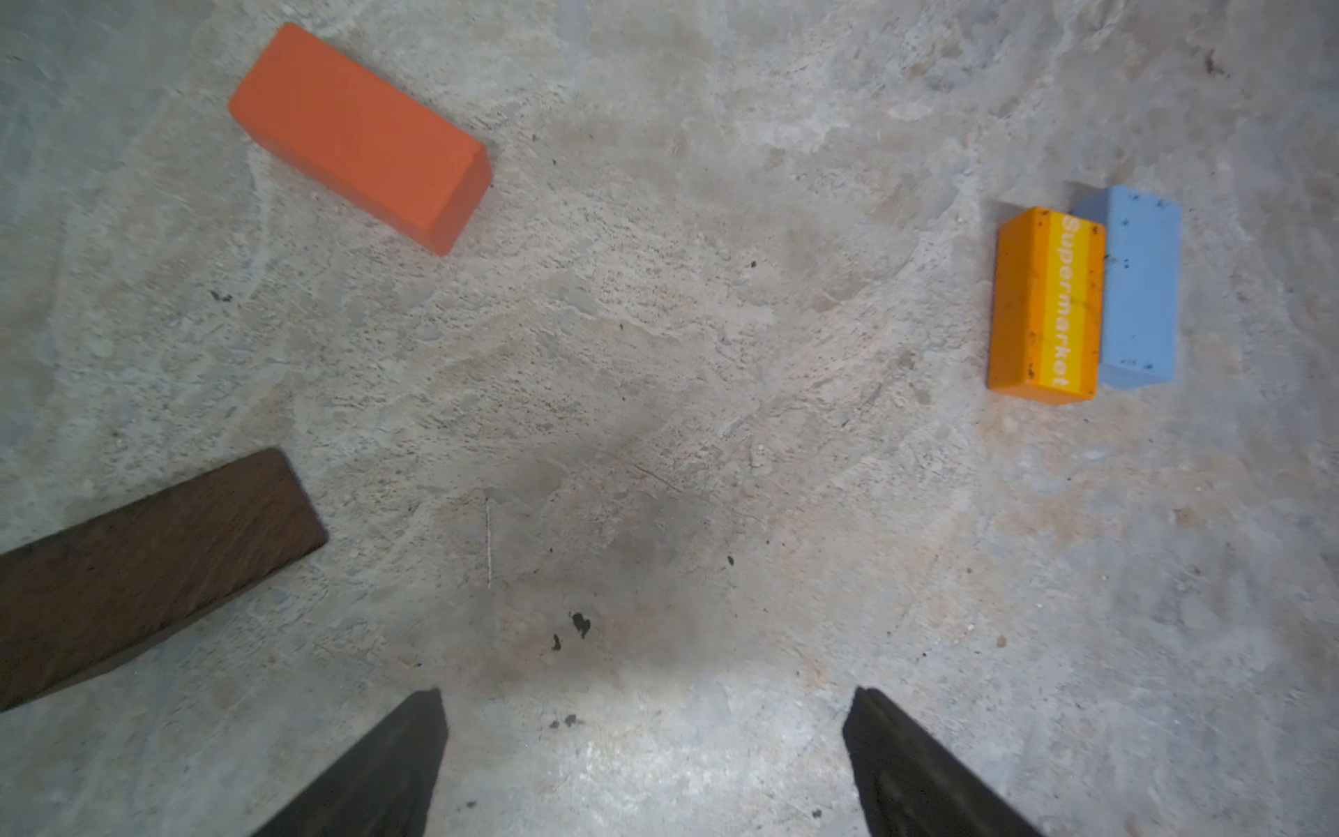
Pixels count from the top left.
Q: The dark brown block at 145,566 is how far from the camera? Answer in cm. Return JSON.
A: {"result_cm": 11.4}
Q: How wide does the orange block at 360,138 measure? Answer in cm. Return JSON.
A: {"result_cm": 3.2}
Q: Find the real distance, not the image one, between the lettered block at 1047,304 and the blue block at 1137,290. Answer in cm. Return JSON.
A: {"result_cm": 3.5}
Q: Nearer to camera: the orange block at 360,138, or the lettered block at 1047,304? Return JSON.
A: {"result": "orange block"}
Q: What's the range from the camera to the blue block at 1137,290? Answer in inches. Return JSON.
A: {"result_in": 6.2}
